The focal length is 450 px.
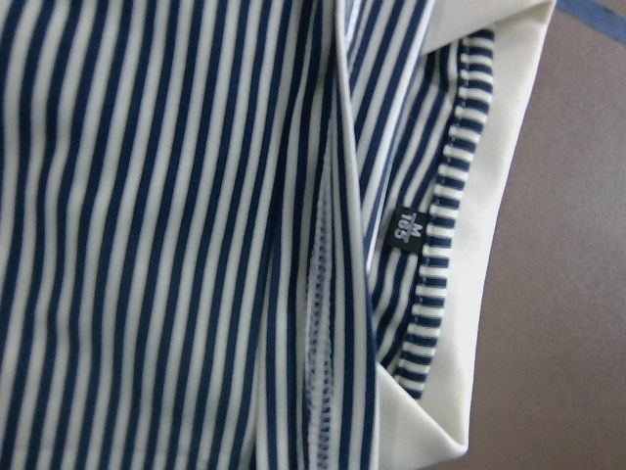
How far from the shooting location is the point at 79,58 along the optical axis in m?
0.116

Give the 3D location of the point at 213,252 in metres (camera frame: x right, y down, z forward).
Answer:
(-0.029, 0.005, 0.131)

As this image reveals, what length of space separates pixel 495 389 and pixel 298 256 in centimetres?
9.9

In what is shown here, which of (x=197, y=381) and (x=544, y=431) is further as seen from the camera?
(x=544, y=431)

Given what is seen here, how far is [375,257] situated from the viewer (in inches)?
5.84

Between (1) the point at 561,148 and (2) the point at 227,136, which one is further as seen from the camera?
(1) the point at 561,148

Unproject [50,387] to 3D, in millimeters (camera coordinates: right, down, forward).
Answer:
(-72, 42, 123)

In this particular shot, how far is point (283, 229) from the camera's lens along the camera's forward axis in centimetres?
13.4

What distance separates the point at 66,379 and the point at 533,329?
16.4cm

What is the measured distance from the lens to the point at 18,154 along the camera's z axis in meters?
0.117

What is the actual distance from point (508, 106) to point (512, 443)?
129 millimetres

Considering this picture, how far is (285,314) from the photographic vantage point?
0.441 feet

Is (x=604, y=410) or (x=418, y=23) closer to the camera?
(x=418, y=23)

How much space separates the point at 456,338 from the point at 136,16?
0.456ft

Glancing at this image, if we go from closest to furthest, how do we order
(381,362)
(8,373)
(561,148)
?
(8,373)
(381,362)
(561,148)

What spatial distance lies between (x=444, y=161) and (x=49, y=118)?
116 mm

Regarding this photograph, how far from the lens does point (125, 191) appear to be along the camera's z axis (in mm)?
122

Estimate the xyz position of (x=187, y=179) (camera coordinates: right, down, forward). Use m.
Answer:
(-0.035, -0.015, 0.126)

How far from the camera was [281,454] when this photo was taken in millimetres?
134

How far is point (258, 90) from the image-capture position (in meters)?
0.131

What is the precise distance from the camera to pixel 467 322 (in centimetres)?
15.8

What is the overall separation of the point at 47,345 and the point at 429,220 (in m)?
0.120

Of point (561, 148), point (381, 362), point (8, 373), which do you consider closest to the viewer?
point (8, 373)
